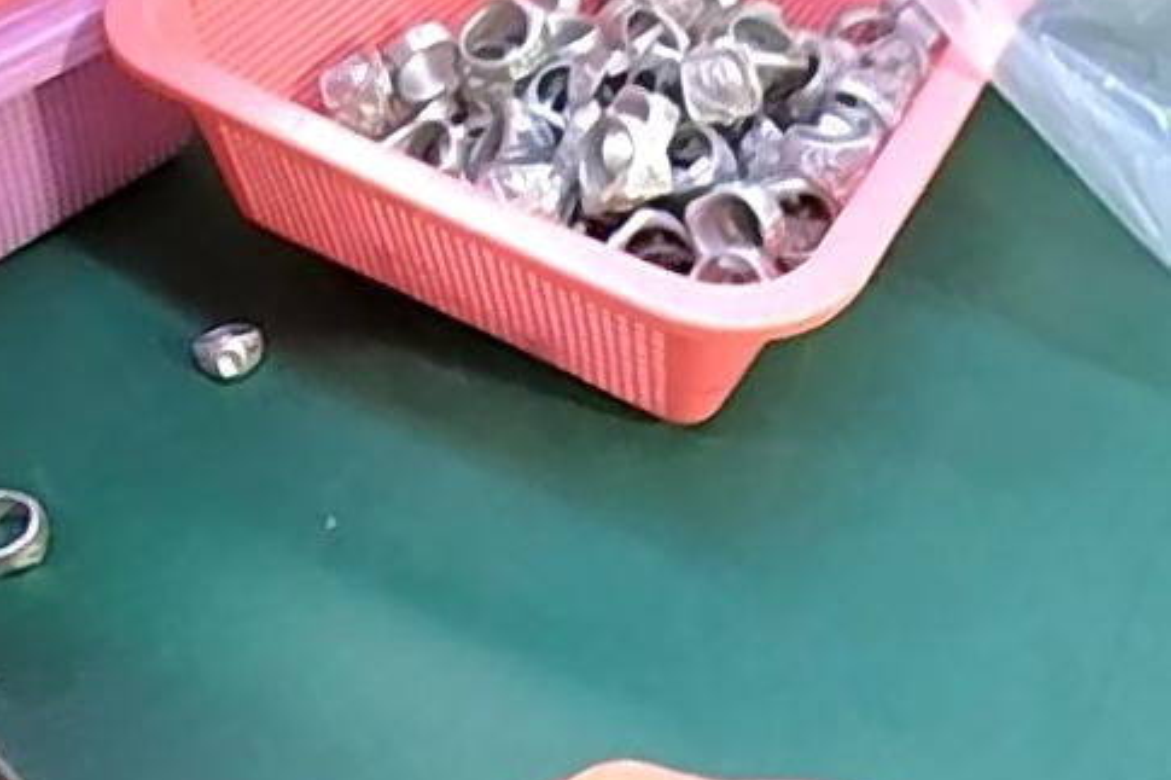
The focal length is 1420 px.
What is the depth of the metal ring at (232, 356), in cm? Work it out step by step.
Endpoints: (191, 352), (264, 352)
Actual size ≈ 2.2 cm
Apparent size = 264 - 191 = 73 px
Distance = focal length * actual size / apparent size = 1420 * 2.2 / 73 = 42.8 cm
